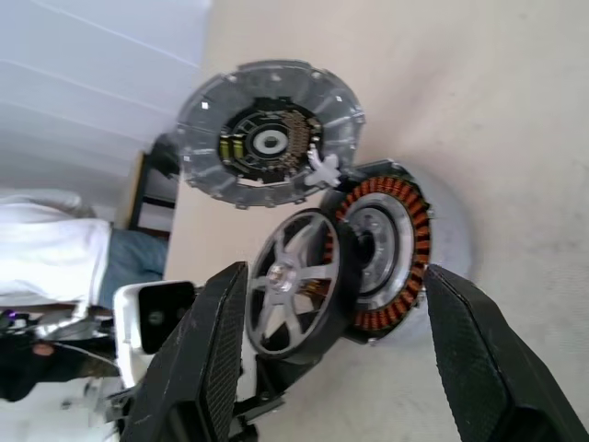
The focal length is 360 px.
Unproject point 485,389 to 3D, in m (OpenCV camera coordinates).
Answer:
(0.038, 0.034, 0.070)

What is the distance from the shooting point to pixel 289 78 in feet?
0.476

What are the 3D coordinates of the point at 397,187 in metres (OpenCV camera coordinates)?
(0.048, -0.014, 0.164)

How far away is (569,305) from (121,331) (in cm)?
22.1

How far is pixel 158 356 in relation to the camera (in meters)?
0.071

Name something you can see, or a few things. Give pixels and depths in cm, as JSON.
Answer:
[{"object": "rotor", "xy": [296, 281], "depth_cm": 17.6}, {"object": "housing", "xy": [392, 252], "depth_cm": 16.0}, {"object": "lid", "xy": [268, 134], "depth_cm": 16.8}]

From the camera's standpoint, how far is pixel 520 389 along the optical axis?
0.208ft

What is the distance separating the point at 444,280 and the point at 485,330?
19 millimetres

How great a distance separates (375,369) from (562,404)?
14.1cm

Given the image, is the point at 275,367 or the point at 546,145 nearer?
the point at 546,145

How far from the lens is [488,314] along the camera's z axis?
78 mm

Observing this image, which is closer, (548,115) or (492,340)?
(492,340)

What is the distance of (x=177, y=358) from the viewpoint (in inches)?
2.70

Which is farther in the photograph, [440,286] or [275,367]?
[275,367]

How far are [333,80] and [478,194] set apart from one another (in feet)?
0.265

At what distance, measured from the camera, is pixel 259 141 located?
16.9 centimetres

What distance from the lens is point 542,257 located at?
5.25 inches

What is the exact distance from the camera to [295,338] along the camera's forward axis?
6.33 inches
